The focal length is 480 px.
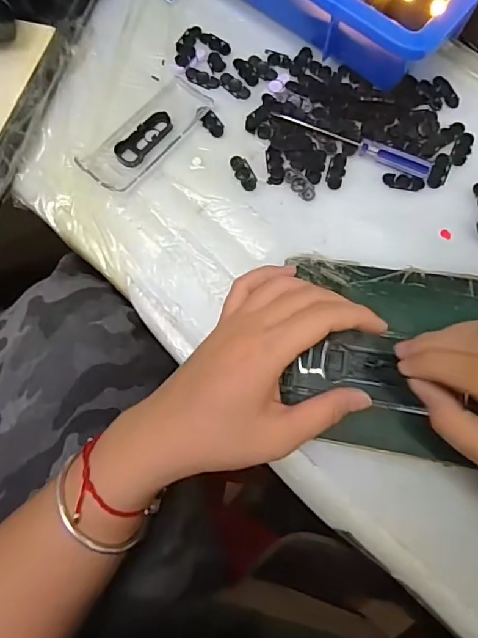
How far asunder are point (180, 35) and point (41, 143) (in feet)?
0.484

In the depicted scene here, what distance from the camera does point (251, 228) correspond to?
333 mm

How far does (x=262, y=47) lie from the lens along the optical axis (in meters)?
0.361

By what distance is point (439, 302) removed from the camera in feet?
0.964

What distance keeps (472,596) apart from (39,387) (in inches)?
11.03

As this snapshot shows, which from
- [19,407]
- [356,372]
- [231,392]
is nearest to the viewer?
[231,392]

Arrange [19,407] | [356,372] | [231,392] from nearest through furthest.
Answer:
[231,392] → [356,372] → [19,407]

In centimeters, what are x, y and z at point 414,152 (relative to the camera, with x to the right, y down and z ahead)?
(13.3, -12.6, 33.9)

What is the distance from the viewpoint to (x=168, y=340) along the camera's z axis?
1.049 feet

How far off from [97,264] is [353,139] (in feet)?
0.686

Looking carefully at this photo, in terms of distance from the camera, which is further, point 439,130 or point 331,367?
point 439,130

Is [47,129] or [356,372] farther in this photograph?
[47,129]

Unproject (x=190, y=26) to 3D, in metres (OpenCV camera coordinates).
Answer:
(-0.041, -0.250, 0.369)

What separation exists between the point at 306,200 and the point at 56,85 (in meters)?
0.220

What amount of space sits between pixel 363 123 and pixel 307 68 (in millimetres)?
69

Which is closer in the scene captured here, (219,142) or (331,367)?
(331,367)

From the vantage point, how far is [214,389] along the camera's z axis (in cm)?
25.4

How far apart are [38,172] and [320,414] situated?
261mm

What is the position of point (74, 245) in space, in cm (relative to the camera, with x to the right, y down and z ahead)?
(-11.8, -5.5, 34.1)

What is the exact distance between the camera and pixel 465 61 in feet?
1.184

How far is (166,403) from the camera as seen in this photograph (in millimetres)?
268

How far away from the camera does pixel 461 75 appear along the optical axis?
1.156 ft

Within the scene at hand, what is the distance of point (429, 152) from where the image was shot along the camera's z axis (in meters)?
0.336
